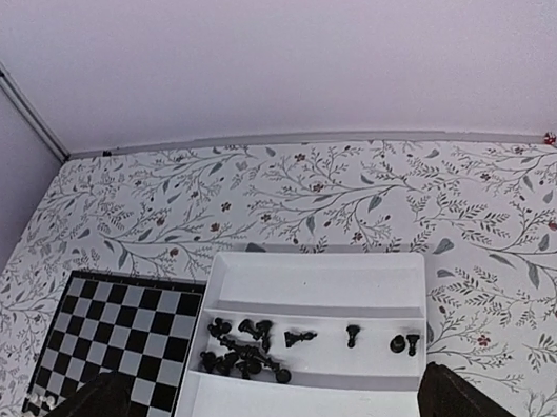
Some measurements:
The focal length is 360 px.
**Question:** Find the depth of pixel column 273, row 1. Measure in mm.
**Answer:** I'd say 447 mm.

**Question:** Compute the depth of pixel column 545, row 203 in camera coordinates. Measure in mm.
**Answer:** 422 mm, roughly.

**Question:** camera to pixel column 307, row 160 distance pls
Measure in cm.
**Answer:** Depth: 58.2 cm.

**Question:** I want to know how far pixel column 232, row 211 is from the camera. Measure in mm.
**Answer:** Close to 553 mm.

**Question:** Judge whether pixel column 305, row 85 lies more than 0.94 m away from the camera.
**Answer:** no

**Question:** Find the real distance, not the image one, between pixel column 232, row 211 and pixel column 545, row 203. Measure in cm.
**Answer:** It comes to 47.8 cm.

